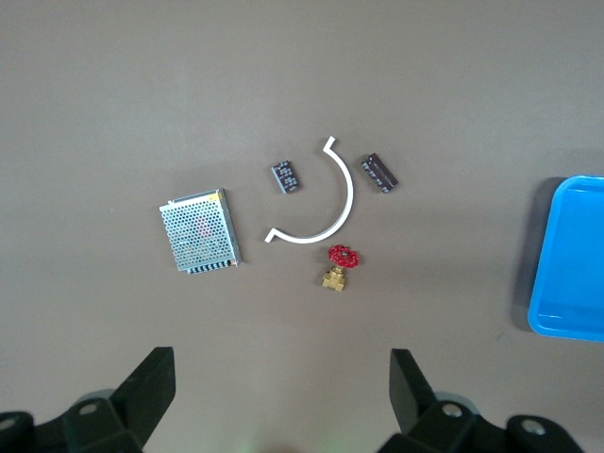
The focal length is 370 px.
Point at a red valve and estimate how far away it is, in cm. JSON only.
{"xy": [344, 257], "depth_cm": 58.7}
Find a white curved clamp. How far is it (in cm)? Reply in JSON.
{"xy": [327, 151], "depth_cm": 57.0}
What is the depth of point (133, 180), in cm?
61.5
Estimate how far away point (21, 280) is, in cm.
65.6
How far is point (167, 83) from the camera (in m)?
0.585
